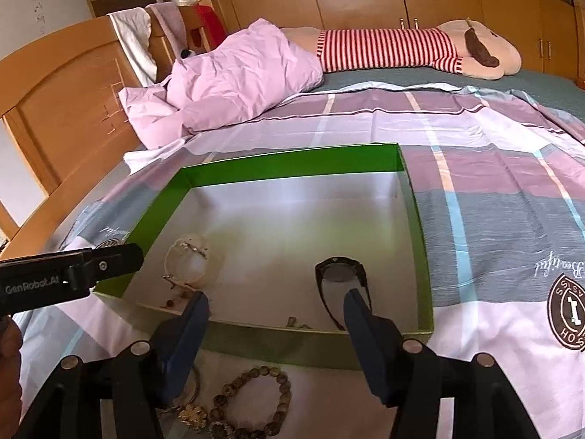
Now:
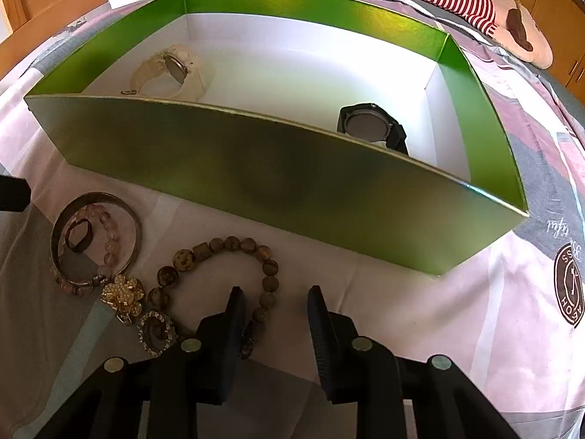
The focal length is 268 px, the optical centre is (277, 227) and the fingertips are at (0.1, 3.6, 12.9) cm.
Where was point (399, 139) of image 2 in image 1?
[362, 276]
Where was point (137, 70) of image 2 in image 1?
[168, 254]
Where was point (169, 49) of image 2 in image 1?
[187, 239]
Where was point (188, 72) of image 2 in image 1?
[205, 256]
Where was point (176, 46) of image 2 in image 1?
[191, 237]
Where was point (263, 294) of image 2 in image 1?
[281, 396]
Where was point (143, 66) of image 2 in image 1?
[172, 249]
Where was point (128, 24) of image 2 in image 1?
[151, 217]
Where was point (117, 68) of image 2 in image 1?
[153, 254]
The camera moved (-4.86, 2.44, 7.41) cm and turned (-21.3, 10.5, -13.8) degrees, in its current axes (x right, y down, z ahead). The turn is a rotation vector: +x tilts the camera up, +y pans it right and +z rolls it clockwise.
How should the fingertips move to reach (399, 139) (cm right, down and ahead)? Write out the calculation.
Match in image 1: (362, 276)
Lens distortion: too large to triangulate
Depth ≈ 14.6 cm
Right of the camera ≈ 7.5 cm
Down from the camera ≈ -5.4 cm
Offset = (right, down, depth) − fingertips = (7.5, -5.4, 14.6) − (0.1, 3.6, 12.9) = (7.4, -9.0, 1.7) cm
Between the fingers? no
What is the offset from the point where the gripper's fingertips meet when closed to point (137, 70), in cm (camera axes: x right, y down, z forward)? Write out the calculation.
Match in image 1: (168, 254)
Lens distortion: too large to triangulate
Depth ≈ 16.9 cm
Right of the camera ≈ -11.5 cm
Down from the camera ≈ -12.8 cm
Offset = (right, down, depth) − fingertips = (-11.5, -12.8, 16.9) − (0.1, 3.6, 12.9) = (-11.6, -16.4, 4.0) cm
Between the fingers? no
